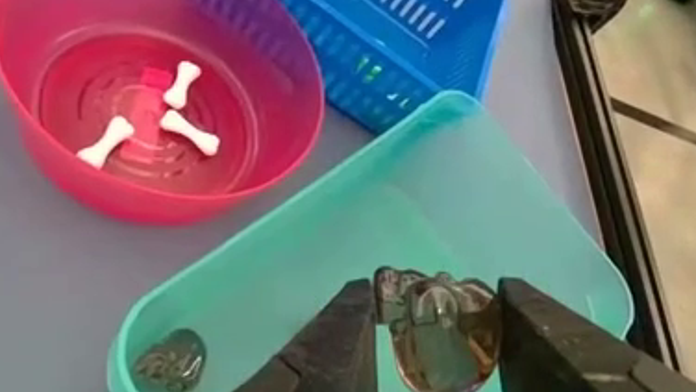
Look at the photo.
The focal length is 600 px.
- Could you check which is nearer to the camera, the pink bowl at (41, 10) or the teal bin at (524, 233)?
= pink bowl
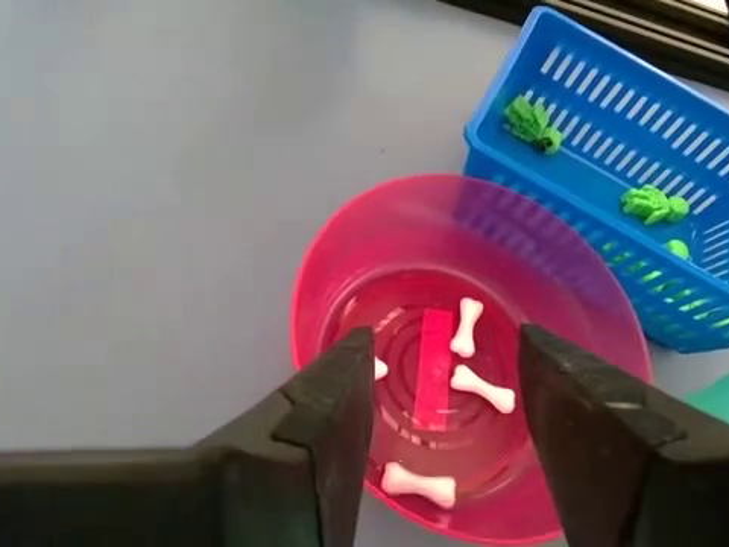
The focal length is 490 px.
- Could you check which is nearer to the camera, the point at (608, 67) or the pink bowl at (356, 245)?
= pink bowl at (356, 245)
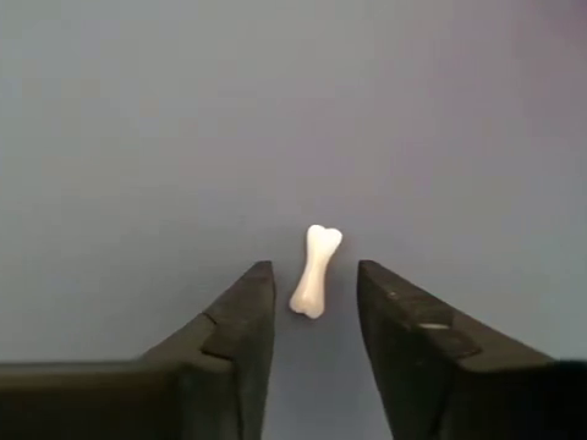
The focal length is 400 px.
- Could you check which is nearer to the camera, the point at (439, 20) or the point at (100, 249)?
= point at (100, 249)
